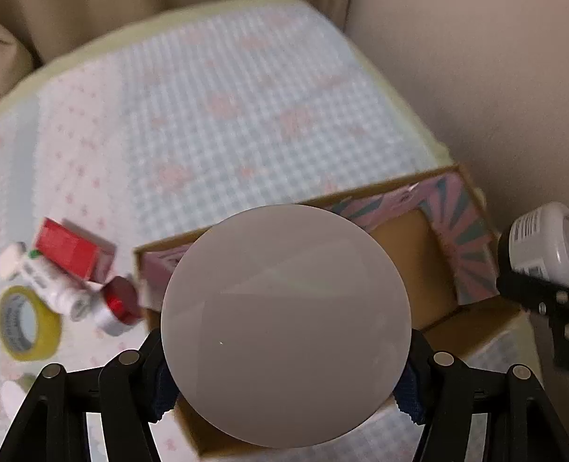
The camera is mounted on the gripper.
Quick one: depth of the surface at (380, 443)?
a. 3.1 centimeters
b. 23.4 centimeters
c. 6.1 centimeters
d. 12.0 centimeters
b. 23.4 centimeters
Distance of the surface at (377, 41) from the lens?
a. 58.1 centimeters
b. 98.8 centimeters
a. 58.1 centimeters
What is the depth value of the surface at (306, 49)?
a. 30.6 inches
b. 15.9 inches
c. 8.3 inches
b. 15.9 inches
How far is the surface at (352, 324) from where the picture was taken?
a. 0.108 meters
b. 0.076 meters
b. 0.076 meters
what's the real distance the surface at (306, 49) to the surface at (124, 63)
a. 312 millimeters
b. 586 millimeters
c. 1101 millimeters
a. 312 millimeters
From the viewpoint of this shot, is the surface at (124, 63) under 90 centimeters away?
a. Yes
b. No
a. Yes
